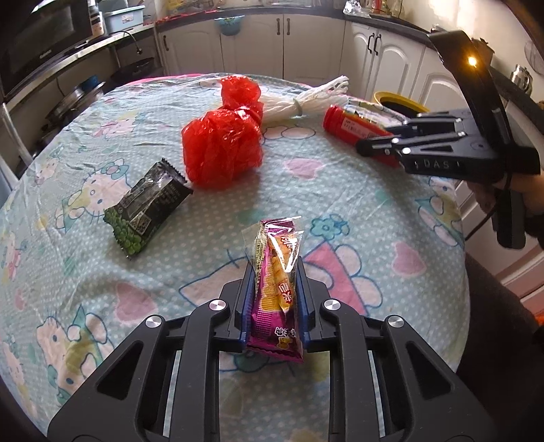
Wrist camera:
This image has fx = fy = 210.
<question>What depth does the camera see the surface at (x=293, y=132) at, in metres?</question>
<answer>0.213 metres</answer>
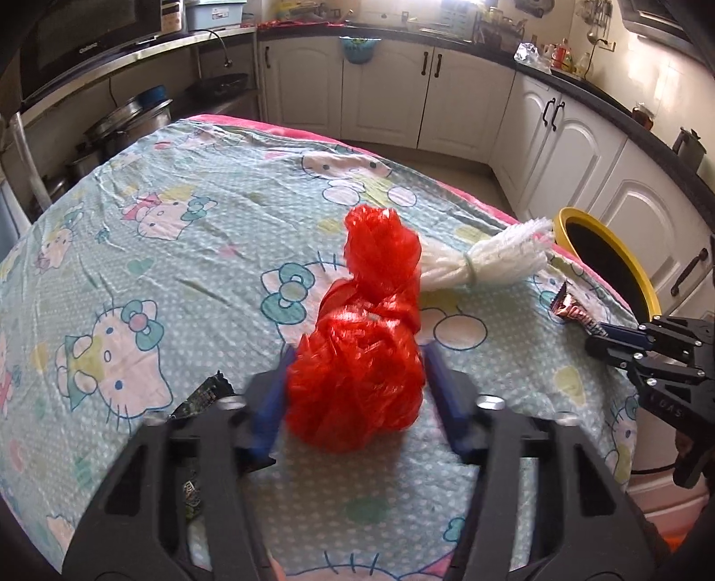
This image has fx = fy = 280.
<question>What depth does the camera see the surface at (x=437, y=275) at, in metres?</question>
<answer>0.164 metres</answer>
